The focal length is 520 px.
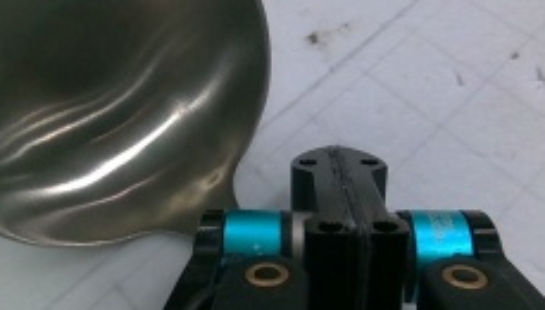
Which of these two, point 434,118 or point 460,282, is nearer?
point 460,282

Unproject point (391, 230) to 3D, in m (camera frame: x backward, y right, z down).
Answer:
(-0.075, 0.017, 0.011)

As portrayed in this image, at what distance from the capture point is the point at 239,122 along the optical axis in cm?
10.6

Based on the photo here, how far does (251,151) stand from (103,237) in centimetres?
3.8

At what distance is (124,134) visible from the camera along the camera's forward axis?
0.329ft

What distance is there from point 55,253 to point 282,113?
0.201 feet

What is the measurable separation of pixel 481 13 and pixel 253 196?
0.087 meters

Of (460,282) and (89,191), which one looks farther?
(89,191)

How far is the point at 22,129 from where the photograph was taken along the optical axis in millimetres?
92

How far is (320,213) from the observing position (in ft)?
0.253

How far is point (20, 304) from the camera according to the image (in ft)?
0.354

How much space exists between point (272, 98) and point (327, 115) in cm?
1.5

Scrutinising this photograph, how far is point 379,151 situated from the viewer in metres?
0.121

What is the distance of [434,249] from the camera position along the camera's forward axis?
76 millimetres

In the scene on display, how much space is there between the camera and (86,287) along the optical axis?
109mm

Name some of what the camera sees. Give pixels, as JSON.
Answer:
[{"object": "ladle", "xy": [65, 60]}]

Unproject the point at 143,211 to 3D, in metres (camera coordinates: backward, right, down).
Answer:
(-0.104, -0.026, 0.011)

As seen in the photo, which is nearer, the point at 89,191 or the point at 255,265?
the point at 255,265
